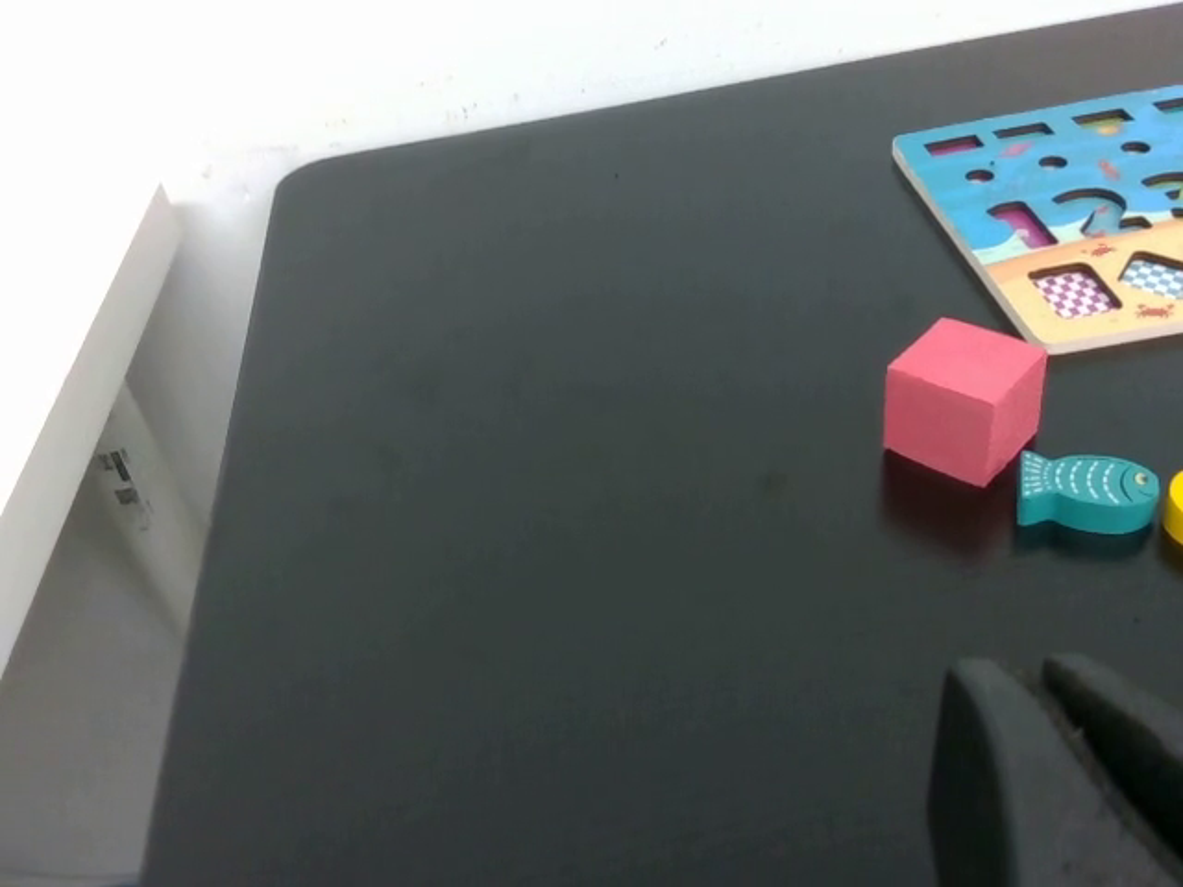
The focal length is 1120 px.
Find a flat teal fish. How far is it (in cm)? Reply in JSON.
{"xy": [1087, 496], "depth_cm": 30.0}
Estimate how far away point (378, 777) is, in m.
0.271
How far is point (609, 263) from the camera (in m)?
0.450
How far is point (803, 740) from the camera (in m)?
0.265
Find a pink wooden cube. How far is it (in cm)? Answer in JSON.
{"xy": [962, 398], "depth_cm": 31.2}
